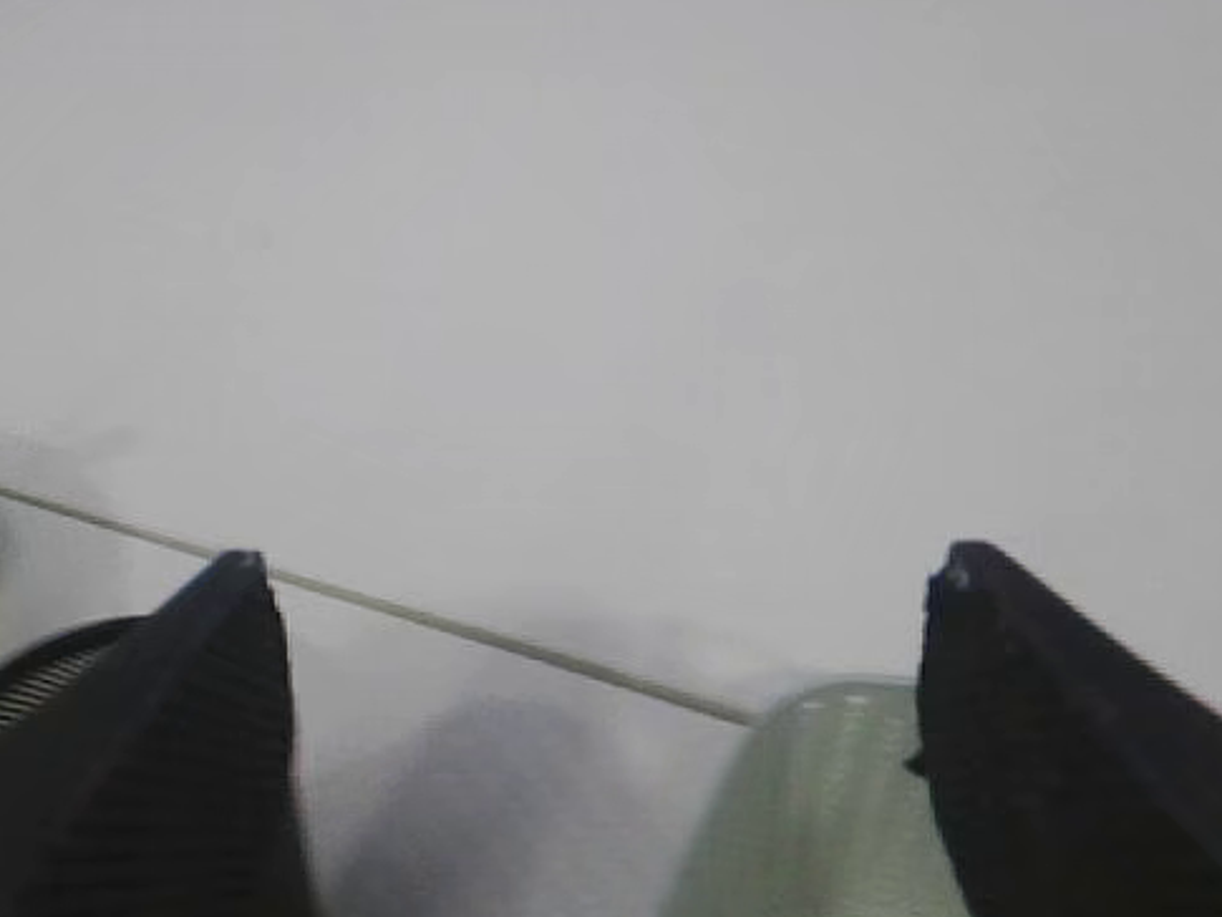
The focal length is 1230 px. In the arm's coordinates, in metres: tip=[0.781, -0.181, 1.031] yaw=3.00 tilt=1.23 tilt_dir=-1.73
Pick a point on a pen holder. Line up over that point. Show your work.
Pen holder: pixel (21, 683)
Going straight down, the gripper lands: below the picture
Gap right in the picture ≈ -0.123 m
Gap up in the picture ≈ 0.086 m
Picture right, in the arm's axes = (cos(yaw), sin(yaw)) = (cos(3.00), sin(3.00)) = (-0.990, 0.141)
Picture up, in the arm's axes = (-sin(yaw), cos(yaw)) = (-0.141, -0.990)
Move = gap right × picture right + gap up × picture up = -0.123 × (-0.990, 0.141) + 0.086 × (-0.141, -0.990) = (0.110, -0.102) m
Goal = tip + move = (0.781, -0.181) + (0.110, -0.102) = (0.891, -0.283) m
Length of the move = √(0.110² + (-0.102)²) = 0.150 m
Lined up before moving (within 0.02 m)? 0.150 ≥ 0.02, so no
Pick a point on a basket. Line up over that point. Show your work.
Basket: pixel (805, 835)
Going straight down, the gripper lands: below the picture
Gap right in the picture ≈ 0.071 m
Gap up in the picture ≈ 0.077 m
Picture right, in the arm's axes = (cos(yaw), sin(yaw)) = (cos(3.00), sin(3.00)) = (-0.990, 0.141)
Picture up, in the arm's axes = (-sin(yaw), cos(yaw)) = (-0.141, -0.990)
Move = gap right × picture right + gap up × picture up = 0.071 × (-0.990, 0.141) + 0.077 × (-0.141, -0.990) = (-0.081, -0.066) m
Goal = tip + move = (0.781, -0.181) + (-0.081, -0.066) = (0.700, -0.247) m
Length of the move = √((-0.081)² + (-0.066)²) = 0.104 m
Lined up before moving (within 0.02 m)? 0.104 ≥ 0.02, so no
